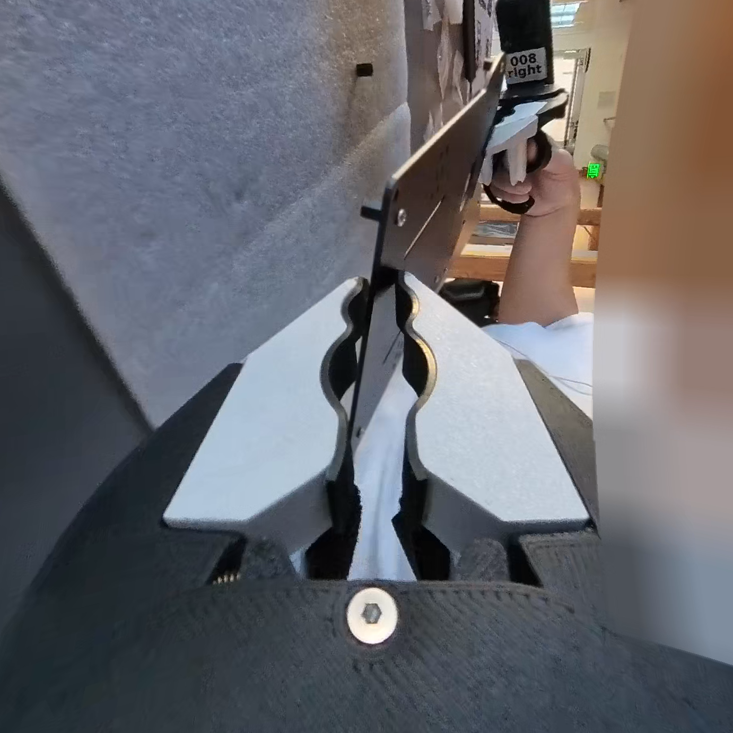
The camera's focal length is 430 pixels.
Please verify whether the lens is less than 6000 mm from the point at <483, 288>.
yes

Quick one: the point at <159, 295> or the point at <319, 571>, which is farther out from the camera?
the point at <319, 571>

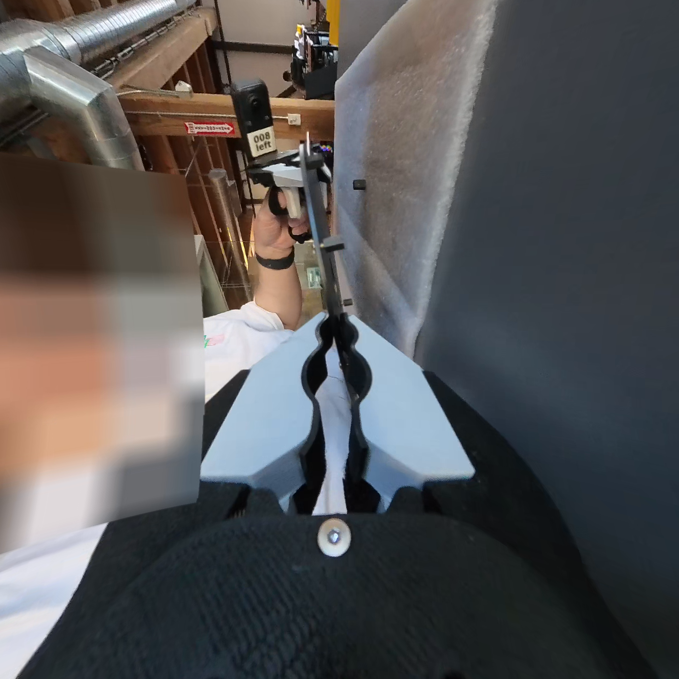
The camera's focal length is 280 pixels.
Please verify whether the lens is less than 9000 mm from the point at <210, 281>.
yes

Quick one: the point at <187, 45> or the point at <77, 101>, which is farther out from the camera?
the point at <187, 45>

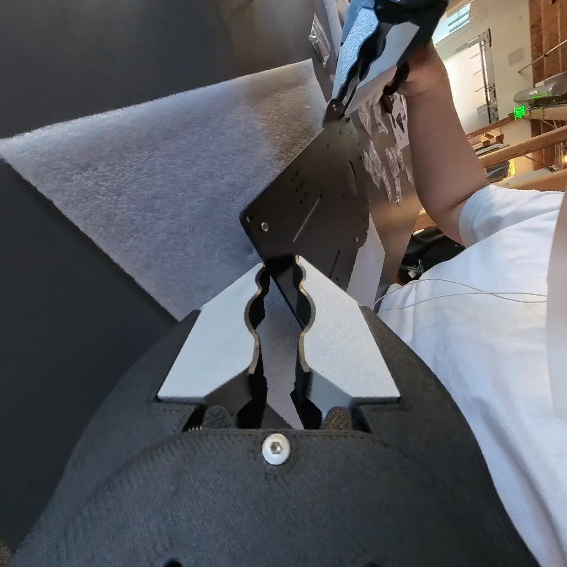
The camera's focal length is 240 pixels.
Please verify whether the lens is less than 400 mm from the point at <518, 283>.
yes

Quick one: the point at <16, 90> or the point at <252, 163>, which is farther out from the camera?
the point at <252, 163>

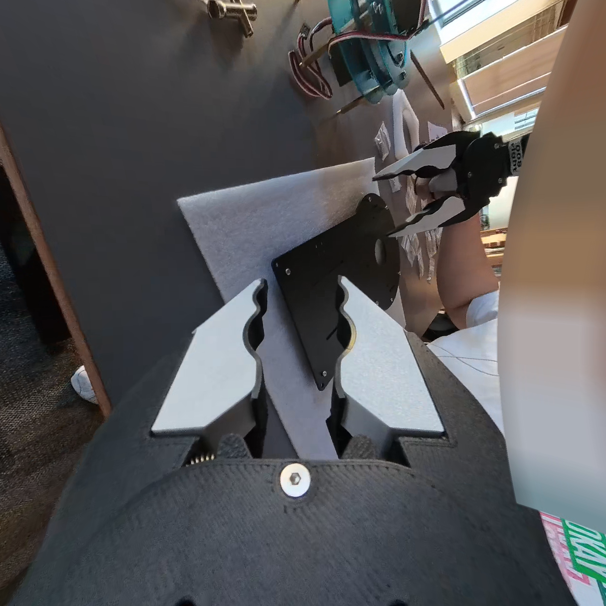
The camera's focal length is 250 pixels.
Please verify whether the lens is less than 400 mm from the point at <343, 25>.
yes

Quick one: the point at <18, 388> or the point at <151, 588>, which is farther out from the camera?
the point at <18, 388>

